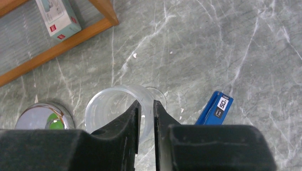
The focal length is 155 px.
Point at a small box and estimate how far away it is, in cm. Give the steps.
Pixel: (57, 16)
Edges: (44, 22), (73, 10)
Size in the image = √((73 − 44)² + (22 − 10)²) = 31 px
Real size ≈ 6.1 cm
Depth = focal length × real size / size in the image = 155 × 6.1 / 31 = 30.5 cm
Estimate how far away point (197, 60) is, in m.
0.301
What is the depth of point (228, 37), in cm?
29.3
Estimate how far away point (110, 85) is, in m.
0.330
